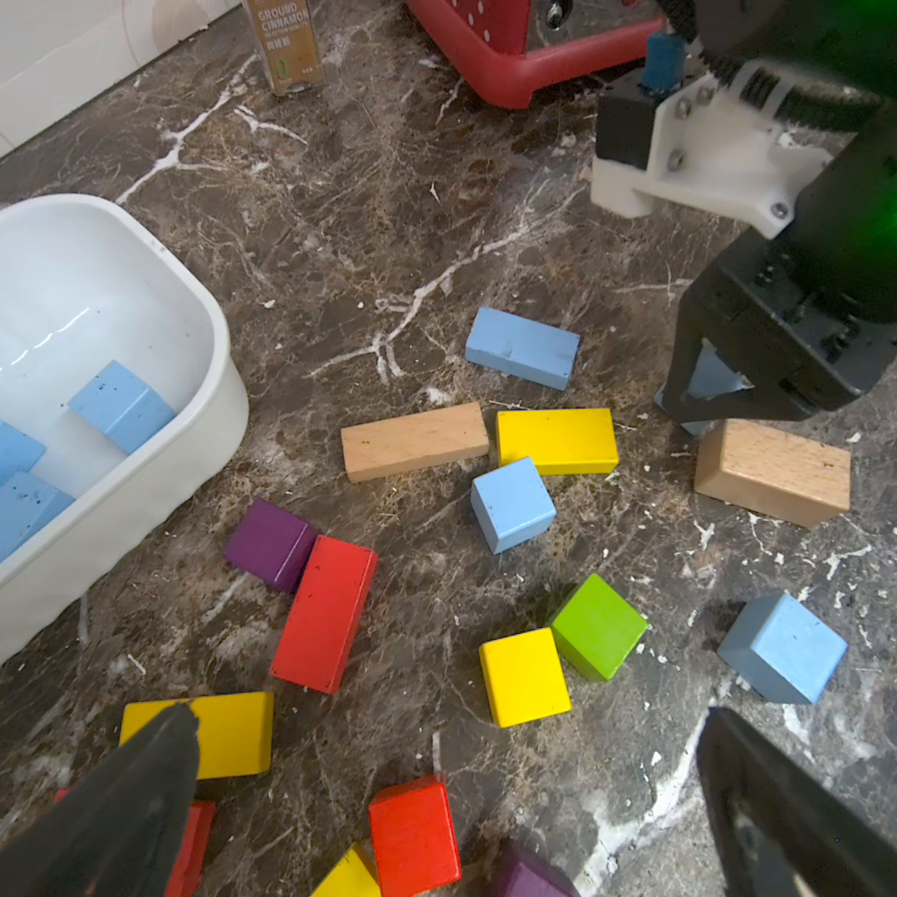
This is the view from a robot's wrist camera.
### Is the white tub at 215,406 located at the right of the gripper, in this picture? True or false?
False.

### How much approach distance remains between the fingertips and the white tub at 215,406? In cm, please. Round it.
Approximately 15 cm.

